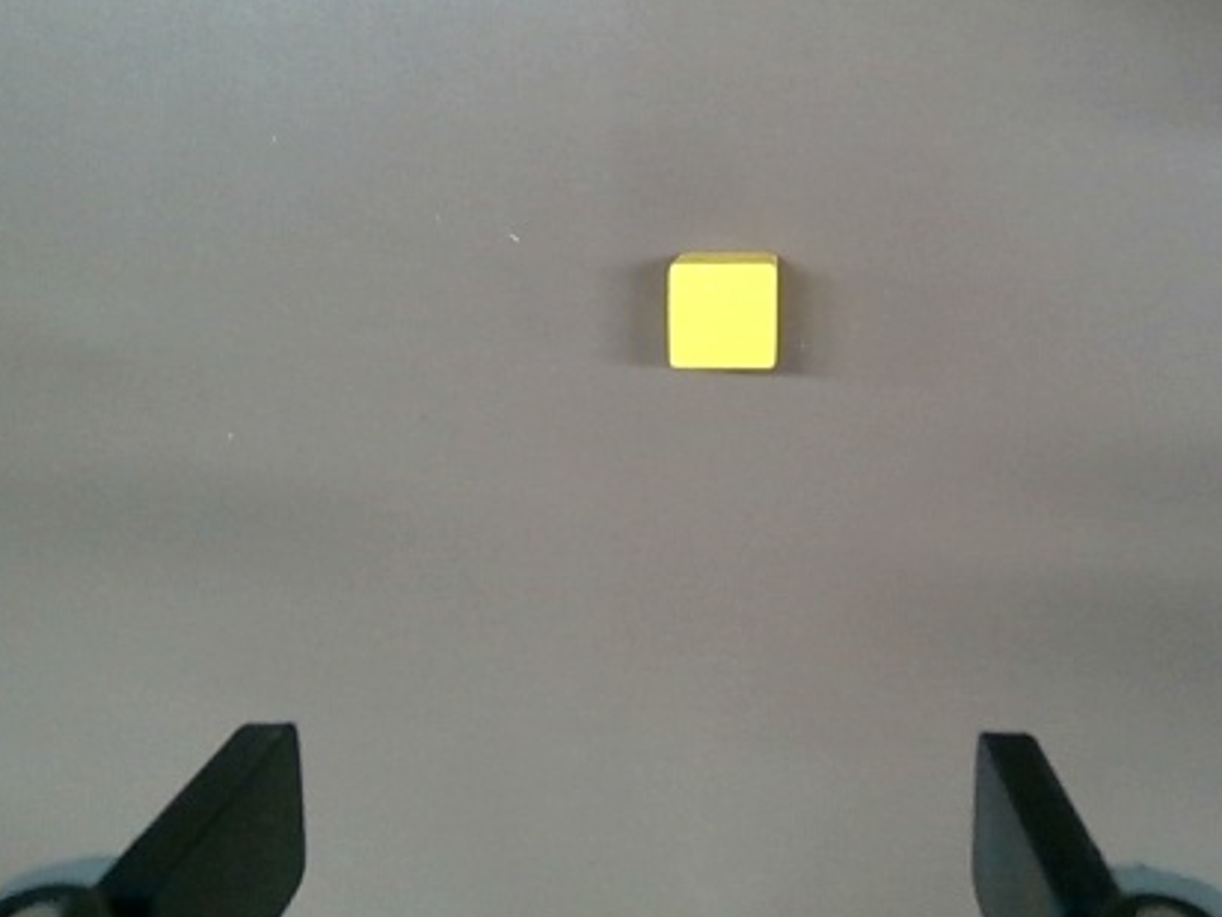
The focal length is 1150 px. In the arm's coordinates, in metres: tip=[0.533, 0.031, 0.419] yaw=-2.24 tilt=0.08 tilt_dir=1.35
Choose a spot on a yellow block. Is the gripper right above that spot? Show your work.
Yellow block: pixel (722, 295)
Spot straight below the gripper: (751, 350)
Gap right in the picture ≈ -0.013 m
Gap up in the picture ≈ 0.026 m
Picture right, in the arm's axes = (cos(yaw), sin(yaw)) = (cos(-2.24), sin(-2.24)) = (-0.620, -0.784)
Picture up, in the arm's axes = (-sin(yaw), cos(yaw)) = (0.784, -0.620)
Move = gap right × picture right + gap up × picture up = -0.013 × (-0.620, -0.784) + 0.026 × (0.784, -0.620) = (0.028, -0.006) m
Target = tip + move = (0.533, 0.031) + (0.028, -0.006) = (0.561, 0.025) m
Length of the move = √(0.028² + (-0.006)²) = 0.029 m
Lined up (within 0.02 m)? 0.029 ≥ 0.02, so no
